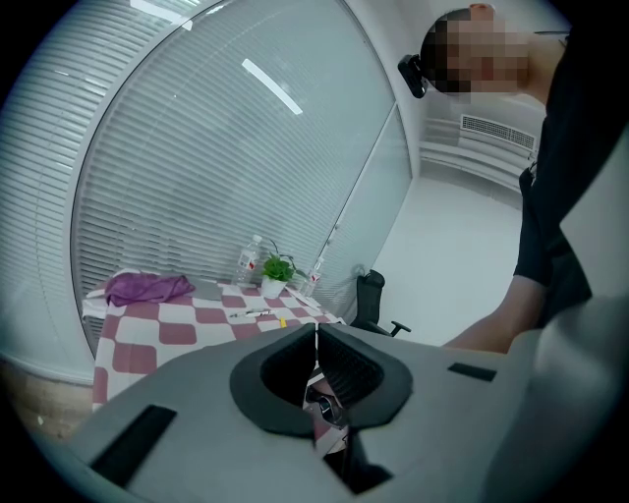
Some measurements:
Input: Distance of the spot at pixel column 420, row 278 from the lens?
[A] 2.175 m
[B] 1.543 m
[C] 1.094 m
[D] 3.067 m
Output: B
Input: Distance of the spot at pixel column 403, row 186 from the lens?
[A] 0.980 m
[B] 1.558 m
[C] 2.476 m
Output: B
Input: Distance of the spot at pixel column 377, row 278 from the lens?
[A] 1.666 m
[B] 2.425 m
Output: A
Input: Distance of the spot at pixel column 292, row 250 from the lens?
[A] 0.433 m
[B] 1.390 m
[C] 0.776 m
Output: C
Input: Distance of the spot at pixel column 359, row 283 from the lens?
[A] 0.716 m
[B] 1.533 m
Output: B
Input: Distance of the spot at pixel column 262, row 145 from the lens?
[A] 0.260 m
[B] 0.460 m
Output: B
